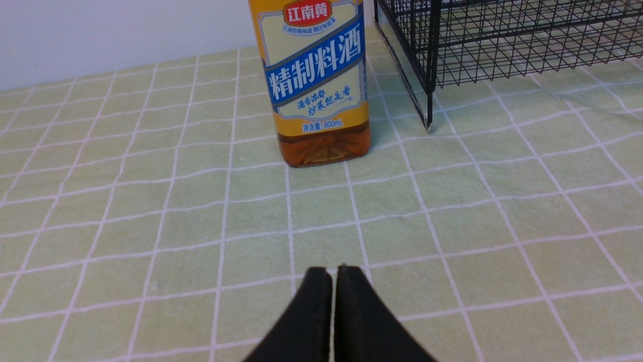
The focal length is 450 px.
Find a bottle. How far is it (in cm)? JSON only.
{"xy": [309, 30], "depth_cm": 29.9}
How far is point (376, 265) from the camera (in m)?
0.287
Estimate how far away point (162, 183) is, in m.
0.372
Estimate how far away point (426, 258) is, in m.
0.287
